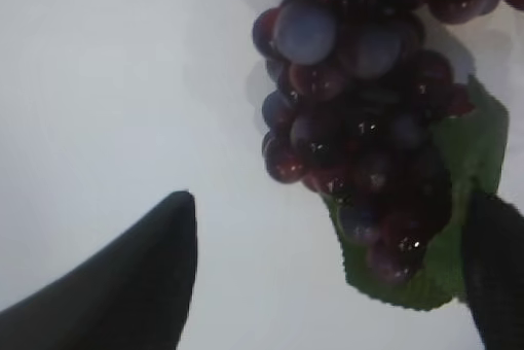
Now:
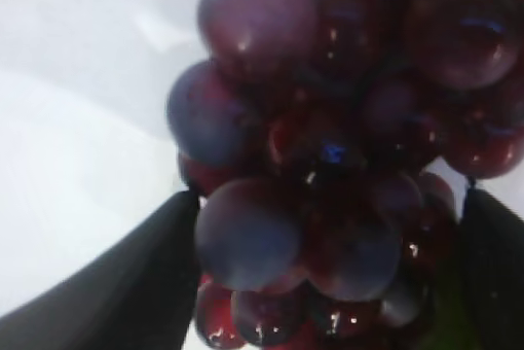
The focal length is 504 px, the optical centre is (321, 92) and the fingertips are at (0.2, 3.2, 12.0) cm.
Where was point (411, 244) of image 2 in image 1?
[420, 85]
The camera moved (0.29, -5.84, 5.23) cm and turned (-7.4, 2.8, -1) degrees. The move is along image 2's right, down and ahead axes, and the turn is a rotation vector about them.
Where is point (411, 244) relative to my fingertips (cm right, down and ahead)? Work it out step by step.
Same point in image 1: (420, 85)
Lens distortion: small
Without the rotation = (420, 85) rotated by (7.4, -2.8, 1) degrees = (396, 21)
Disparity in y = 21 − 244 = -223 px
Pixels from centre = 21 − 92 = -71 px
Depth = (focal length × move down − pixels from centre × move ahead) / disparity = (504 × (-5.84) − (-71) × 5.23) / (-223) = (-2943.36 − (-371.33)) / (-223) = -2572.03 / (-223) = 11.5 cm
Right of the camera = (x − centre x) × depth / focal length = (411 − 321) × 11.5 / 504 = 2.1 cm
Down from the camera = (y − centre y) × depth / focal length = (244 − 92) × 11.5 / 504 = 3.5 cm
Offset = (right, down, depth) − fingertips = (2.1, 3.5, 11.5) − (0.2, 3.2, 12.0) = (1.9, 0.3, -0.5) cm
Would closing now pinch that exact spot? yes
